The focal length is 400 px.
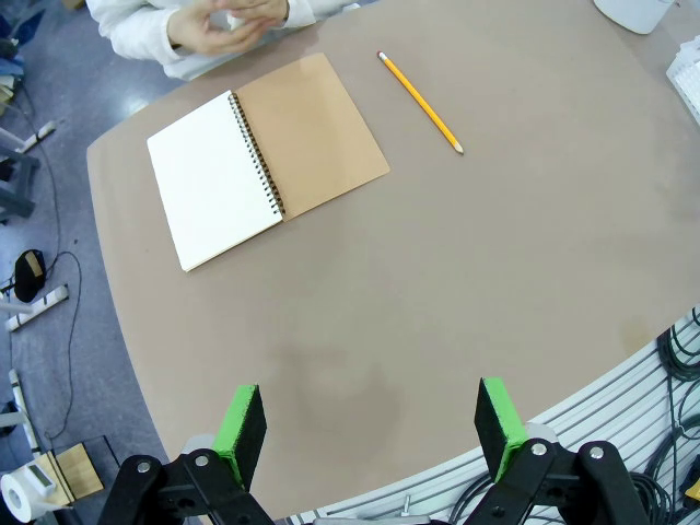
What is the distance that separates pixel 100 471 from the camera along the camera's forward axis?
1.326 metres

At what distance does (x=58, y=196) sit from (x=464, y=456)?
1.954 m

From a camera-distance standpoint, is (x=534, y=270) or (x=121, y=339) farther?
(x=121, y=339)

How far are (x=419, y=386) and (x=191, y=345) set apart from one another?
0.273 metres

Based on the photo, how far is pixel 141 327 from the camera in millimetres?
462

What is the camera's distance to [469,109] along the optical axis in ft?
1.494

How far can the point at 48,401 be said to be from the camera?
1400mm

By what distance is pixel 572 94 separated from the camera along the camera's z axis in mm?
444

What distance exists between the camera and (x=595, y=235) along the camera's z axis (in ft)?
1.367

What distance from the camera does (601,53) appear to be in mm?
449

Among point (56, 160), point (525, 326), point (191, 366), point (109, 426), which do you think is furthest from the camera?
point (56, 160)

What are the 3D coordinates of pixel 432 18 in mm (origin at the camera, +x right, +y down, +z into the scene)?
(121, -357, 481)

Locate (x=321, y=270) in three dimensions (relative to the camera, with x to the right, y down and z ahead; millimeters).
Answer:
(-31, 4, 447)

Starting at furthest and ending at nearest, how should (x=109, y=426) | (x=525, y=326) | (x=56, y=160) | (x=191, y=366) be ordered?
(x=56, y=160) → (x=109, y=426) → (x=191, y=366) → (x=525, y=326)

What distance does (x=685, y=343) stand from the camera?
0.492m

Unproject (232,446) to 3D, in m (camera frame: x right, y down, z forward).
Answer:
(-0.033, 0.051, 0.101)

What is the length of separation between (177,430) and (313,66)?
19.92 inches

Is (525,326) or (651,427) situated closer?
(525,326)

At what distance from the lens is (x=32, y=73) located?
5.595 feet

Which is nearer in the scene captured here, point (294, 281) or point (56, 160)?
point (294, 281)

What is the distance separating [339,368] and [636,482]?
55.5 centimetres

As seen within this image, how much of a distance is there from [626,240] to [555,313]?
0.463ft

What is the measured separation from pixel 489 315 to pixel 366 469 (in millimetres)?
222
